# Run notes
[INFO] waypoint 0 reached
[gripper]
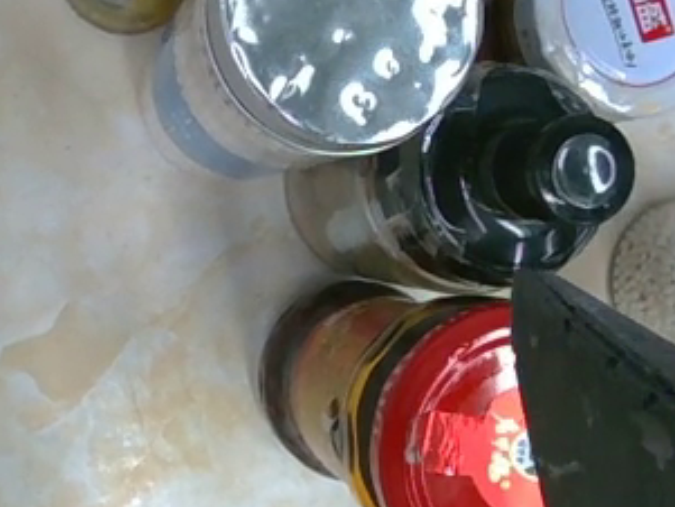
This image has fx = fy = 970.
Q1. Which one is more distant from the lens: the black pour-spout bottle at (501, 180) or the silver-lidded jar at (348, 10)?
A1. the black pour-spout bottle

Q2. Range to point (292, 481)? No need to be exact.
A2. approximately 35 centimetres

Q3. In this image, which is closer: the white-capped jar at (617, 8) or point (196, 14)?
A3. point (196, 14)

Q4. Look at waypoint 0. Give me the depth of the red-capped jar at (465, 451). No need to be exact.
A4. approximately 22 centimetres

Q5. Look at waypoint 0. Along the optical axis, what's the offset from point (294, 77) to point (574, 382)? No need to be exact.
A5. approximately -6 centimetres

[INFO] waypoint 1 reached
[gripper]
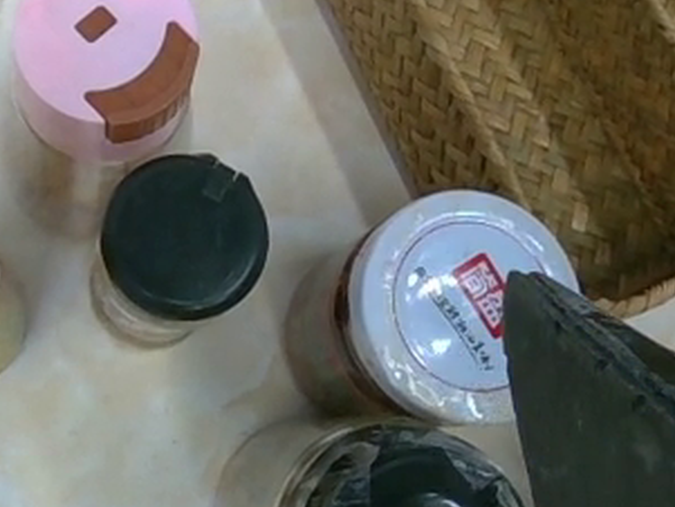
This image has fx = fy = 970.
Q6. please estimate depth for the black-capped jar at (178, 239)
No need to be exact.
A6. approximately 23 centimetres

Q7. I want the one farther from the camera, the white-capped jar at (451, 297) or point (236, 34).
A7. point (236, 34)

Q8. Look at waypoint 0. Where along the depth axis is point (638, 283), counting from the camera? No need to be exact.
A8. approximately 36 centimetres

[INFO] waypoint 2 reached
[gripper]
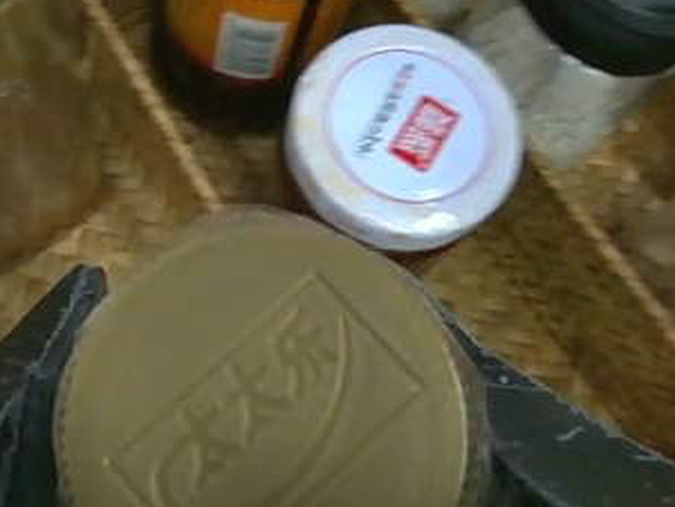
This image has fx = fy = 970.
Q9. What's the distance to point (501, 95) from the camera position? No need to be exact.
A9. approximately 26 centimetres

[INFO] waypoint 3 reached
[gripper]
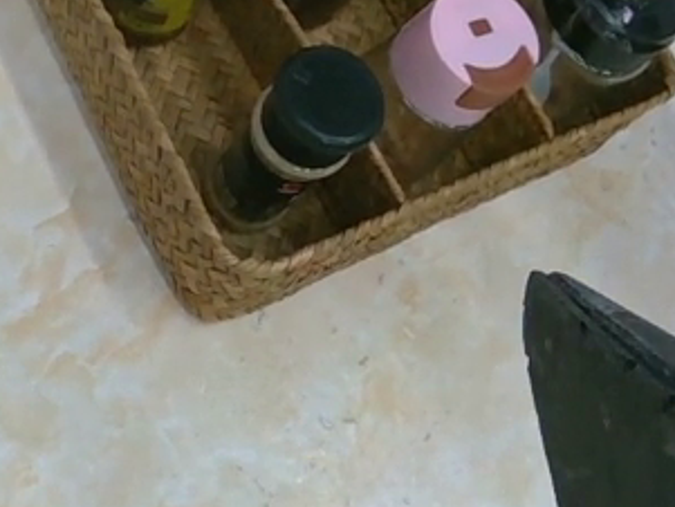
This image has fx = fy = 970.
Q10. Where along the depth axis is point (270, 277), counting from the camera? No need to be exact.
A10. approximately 36 centimetres

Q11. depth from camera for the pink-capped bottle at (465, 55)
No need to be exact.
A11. approximately 36 centimetres

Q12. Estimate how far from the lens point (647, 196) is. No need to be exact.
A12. approximately 52 centimetres

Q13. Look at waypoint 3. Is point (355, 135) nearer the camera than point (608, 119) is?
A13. yes

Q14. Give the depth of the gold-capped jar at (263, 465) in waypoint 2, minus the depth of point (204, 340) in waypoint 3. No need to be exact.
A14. -32 centimetres

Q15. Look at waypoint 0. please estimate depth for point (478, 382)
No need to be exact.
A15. approximately 22 centimetres

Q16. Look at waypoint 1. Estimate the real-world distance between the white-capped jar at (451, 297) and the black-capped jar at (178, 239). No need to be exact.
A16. approximately 7 centimetres

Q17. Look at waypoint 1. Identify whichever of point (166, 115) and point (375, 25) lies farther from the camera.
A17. point (375, 25)

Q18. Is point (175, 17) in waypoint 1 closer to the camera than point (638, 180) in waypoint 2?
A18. yes

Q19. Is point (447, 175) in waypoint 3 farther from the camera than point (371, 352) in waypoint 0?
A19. yes

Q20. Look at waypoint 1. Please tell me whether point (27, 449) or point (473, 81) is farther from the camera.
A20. point (473, 81)

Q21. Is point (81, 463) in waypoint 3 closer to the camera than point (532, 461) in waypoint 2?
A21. no

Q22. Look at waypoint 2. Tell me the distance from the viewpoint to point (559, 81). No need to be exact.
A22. approximately 29 centimetres

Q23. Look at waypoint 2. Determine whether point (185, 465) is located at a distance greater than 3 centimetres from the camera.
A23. yes

